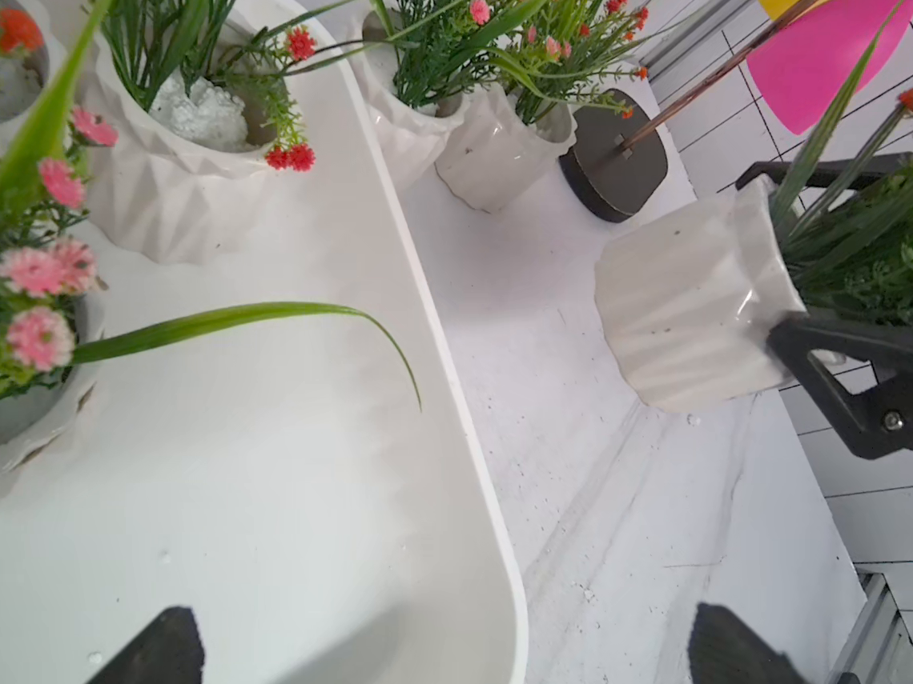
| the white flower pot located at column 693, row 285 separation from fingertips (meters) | 0.19 |
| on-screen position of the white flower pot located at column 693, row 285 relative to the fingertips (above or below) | above |
